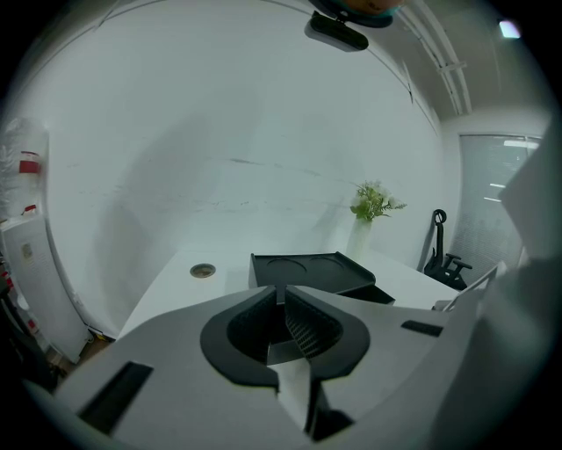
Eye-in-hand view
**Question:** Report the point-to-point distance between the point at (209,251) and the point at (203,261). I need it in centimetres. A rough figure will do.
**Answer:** 6 centimeters

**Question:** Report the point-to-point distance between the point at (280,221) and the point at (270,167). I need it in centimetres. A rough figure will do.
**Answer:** 18 centimeters

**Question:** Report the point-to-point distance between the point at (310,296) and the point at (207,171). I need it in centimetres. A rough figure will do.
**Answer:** 40 centimeters

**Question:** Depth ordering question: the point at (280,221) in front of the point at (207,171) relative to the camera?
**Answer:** no

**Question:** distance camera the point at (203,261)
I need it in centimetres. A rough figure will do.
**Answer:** 34 centimeters

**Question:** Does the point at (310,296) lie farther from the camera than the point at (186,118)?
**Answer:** no

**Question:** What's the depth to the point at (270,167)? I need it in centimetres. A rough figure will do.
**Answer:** 39 centimeters

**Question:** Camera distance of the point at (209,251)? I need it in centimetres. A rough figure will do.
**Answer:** 39 centimeters

